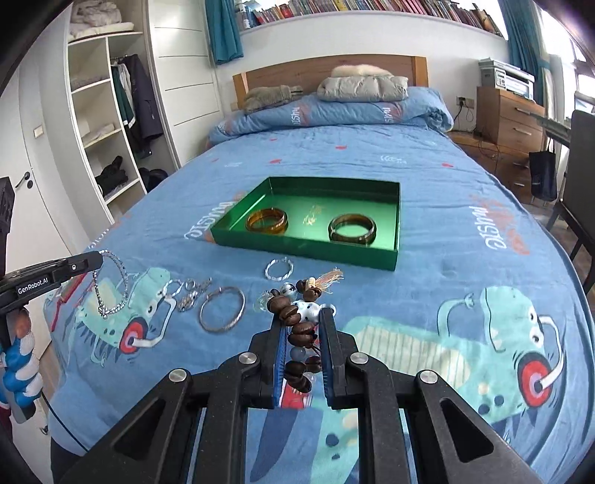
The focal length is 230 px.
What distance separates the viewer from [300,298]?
126 millimetres

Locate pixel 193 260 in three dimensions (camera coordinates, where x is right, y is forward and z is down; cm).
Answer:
(-19.2, 36.9, 1.0)

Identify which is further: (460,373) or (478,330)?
(478,330)

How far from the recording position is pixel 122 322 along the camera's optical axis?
11.35 inches

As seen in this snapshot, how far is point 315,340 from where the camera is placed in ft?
0.35

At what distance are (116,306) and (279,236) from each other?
342 mm

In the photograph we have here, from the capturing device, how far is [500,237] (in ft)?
0.96

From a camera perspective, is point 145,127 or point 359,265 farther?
point 145,127

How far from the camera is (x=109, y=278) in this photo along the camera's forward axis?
15.20 inches

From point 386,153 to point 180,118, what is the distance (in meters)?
1.50

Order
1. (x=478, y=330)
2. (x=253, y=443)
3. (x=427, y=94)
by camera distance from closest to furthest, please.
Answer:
(x=253, y=443) → (x=478, y=330) → (x=427, y=94)

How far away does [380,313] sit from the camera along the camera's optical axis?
24.1 centimetres

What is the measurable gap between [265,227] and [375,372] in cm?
33.0

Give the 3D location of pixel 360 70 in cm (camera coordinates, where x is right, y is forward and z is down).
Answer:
(35.5, 105.9, -113.8)

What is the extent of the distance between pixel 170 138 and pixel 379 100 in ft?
4.62

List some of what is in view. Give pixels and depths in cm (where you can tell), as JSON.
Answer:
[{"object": "bed", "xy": [465, 260], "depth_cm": 27.3}, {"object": "green tray", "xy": [391, 256], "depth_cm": 27.7}, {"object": "bead bracelet", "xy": [296, 317]}, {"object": "sparkly chain", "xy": [109, 283]}]

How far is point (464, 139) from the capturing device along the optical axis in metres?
1.11

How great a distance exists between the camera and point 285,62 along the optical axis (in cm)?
136.0
